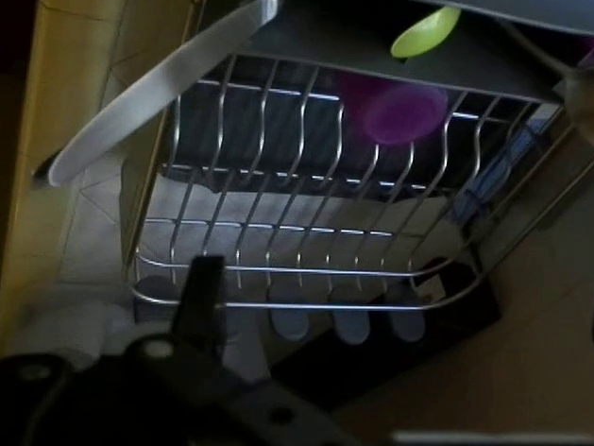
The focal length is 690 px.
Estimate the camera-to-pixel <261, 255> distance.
65.3 centimetres.
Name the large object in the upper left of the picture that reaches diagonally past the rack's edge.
a knife
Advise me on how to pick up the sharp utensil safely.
Grip it by the handle and keep clear of the blade's edge.
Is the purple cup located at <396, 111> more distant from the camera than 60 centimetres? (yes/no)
No.
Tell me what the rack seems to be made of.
The rack seems to be made of shiny metal wire.
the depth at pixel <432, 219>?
65.8 centimetres.
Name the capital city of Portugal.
Lisbon
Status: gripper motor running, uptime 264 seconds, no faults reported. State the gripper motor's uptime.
The gripper motor's uptime is 264 seconds.
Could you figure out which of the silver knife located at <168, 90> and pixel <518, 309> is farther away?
Pixel <518, 309>.
